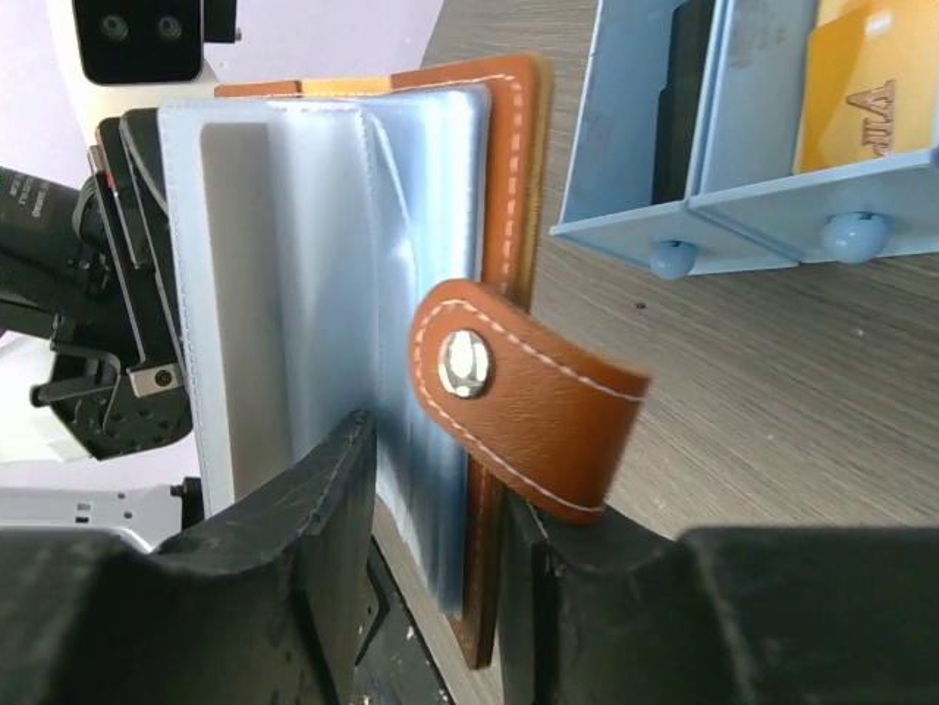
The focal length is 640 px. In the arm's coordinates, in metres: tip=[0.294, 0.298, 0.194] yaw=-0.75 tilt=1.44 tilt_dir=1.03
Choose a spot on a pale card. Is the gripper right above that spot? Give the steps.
Pale card: at (247, 294)
Spot straight below the gripper: (427, 426)
Offset right in the picture ≈ 0.008 m (measured parallel to the ground, though from here the point appears left of the landing spot)
Offset up in the picture ≈ 0.015 m
Picture right, in the arm's axes = (cos(yaw), sin(yaw)) = (cos(-0.75), sin(-0.75)) = (0.732, -0.682)
Picture up, in the arm's axes = (-sin(yaw), cos(yaw)) = (0.682, 0.732)
Move = offset right · picture right + offset up · picture up = 0.008 · (0.732, -0.682) + 0.015 · (0.682, 0.732) = (0.016, 0.006) m
Target = tip + move = (0.294, 0.298) + (0.016, 0.006) = (0.310, 0.304) m
Length of the move = √(0.016² + 0.006²) = 0.017 m
Lined up (within 0.02 m)? 0.017 < 0.02, so yes
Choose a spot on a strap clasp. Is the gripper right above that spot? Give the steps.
Strap clasp: at (527, 388)
Spot straight below the gripper: (427, 426)
Offset right in the picture ≈ 0.061 m
Offset up in the picture ≈ -0.017 m (measured parallel to the ground, though from here the point appears above the landing spot)
Picture right, in the arm's axes = (cos(yaw), sin(yaw)) = (cos(-0.75), sin(-0.75)) = (0.732, -0.682)
Picture up, in the arm's axes = (-sin(yaw), cos(yaw)) = (0.682, 0.732)
Move = offset right · picture right + offset up · picture up = 0.061 · (0.732, -0.682) + (-0.017) · (0.682, 0.732) = (0.033, -0.054) m
Target = tip + move = (0.294, 0.298) + (0.033, -0.054) = (0.327, 0.244) m
Length of the move = √(0.033² + (-0.054)²) = 0.063 m
Lined up (within 0.02 m)? 0.063 ≥ 0.02, so no
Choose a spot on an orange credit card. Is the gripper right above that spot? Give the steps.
Orange credit card: at (864, 81)
Spot straight below the gripper: (427, 426)
Offset right in the picture ≈ 0.069 m
Offset up in the picture ≈ 0.140 m
Picture right, in the arm's axes = (cos(yaw), sin(yaw)) = (cos(-0.75), sin(-0.75)) = (0.732, -0.682)
Picture up, in the arm's axes = (-sin(yaw), cos(yaw)) = (0.682, 0.732)
Move = offset right · picture right + offset up · picture up = 0.069 · (0.732, -0.682) + 0.140 · (0.682, 0.732) = (0.146, 0.055) m
Target = tip + move = (0.294, 0.298) + (0.146, 0.055) = (0.440, 0.353) m
Length of the move = √(0.146² + 0.055²) = 0.156 m
Lined up (within 0.02 m)? 0.156 ≥ 0.02, so no
